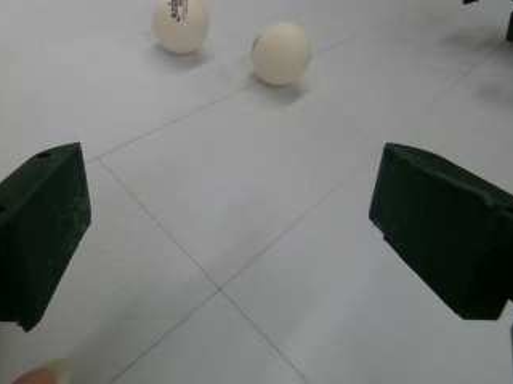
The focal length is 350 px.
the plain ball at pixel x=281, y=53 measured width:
3.8cm.
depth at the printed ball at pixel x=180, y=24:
22.5cm.
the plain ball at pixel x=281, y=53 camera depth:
21.9cm.
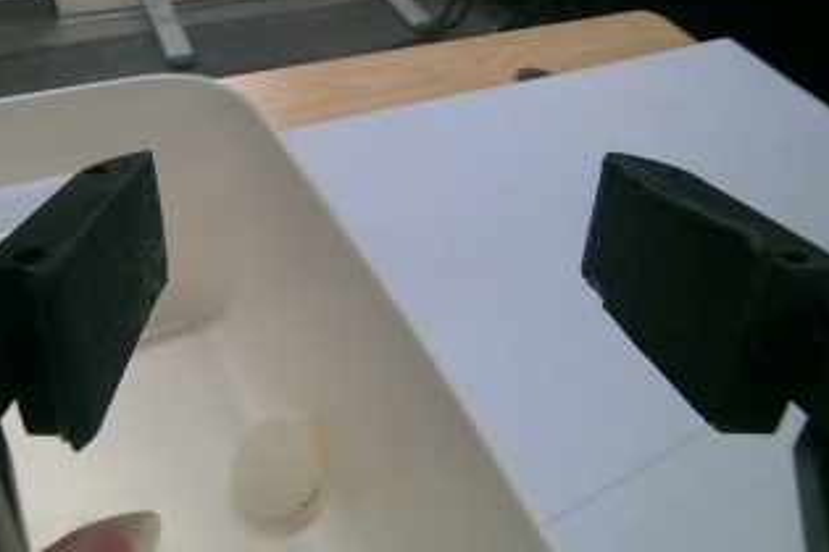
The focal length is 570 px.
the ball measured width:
3.9cm.
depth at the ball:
24.3cm.
